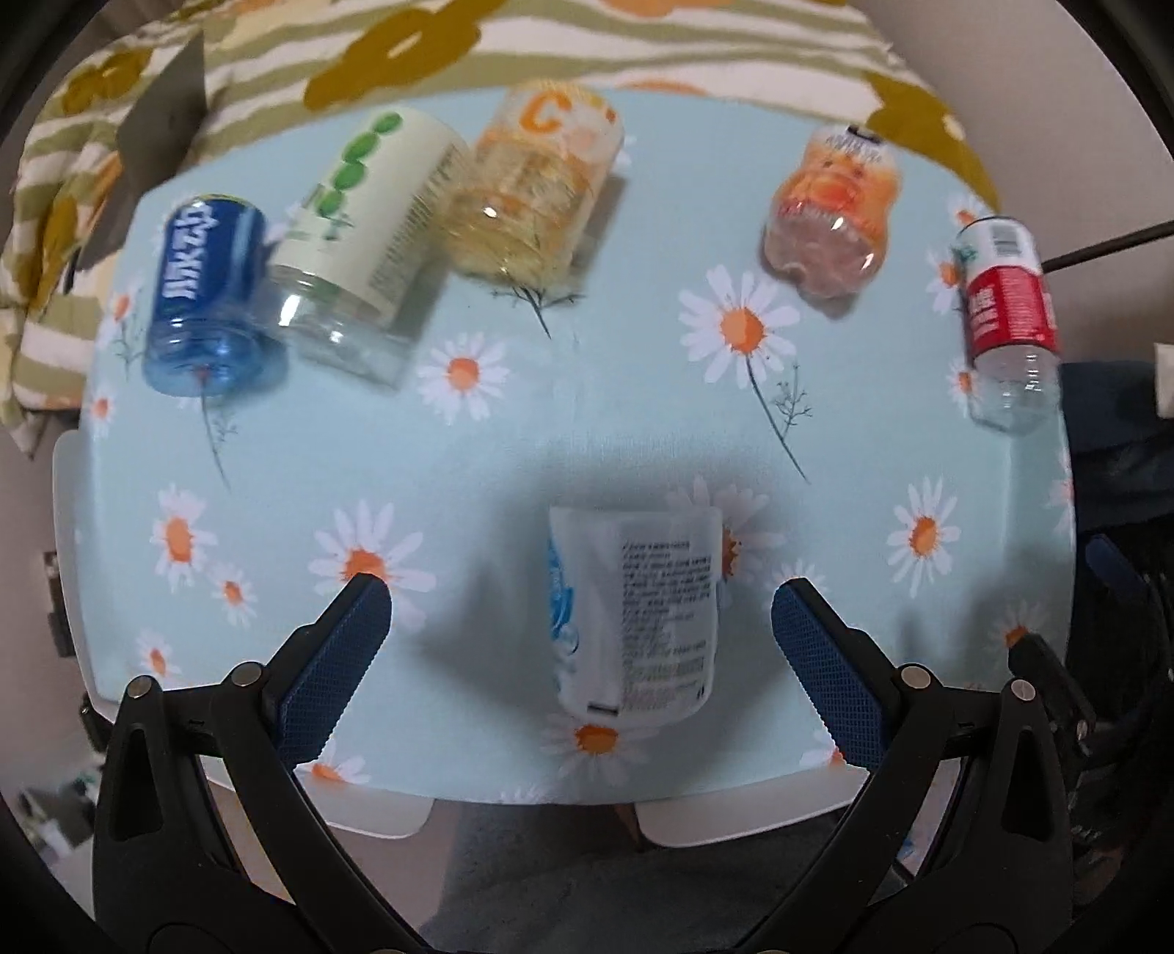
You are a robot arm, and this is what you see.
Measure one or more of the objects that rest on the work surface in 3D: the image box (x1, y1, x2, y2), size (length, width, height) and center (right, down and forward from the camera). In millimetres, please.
green white bottle: [256, 106, 469, 385]; [106, 49, 62]; [-87, -96, 157] mm
orange drink bottle: [445, 81, 623, 290]; [80, 51, 60]; [-20, -120, 161] mm

